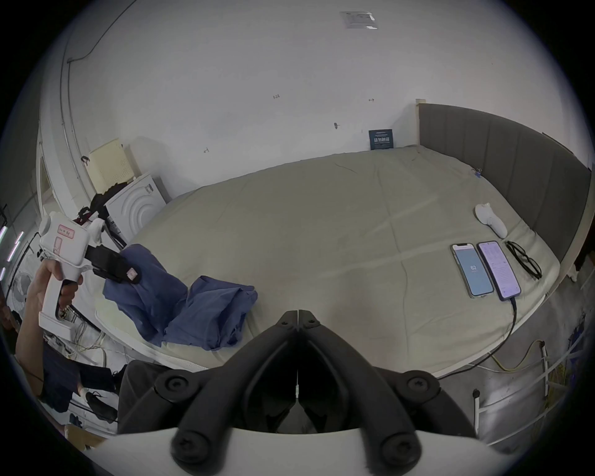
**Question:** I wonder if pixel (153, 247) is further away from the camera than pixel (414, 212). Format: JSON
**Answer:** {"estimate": true}

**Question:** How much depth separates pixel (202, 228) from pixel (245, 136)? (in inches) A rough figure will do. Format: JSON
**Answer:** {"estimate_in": 17}

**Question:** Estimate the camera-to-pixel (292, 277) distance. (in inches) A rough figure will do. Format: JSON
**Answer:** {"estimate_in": 15}

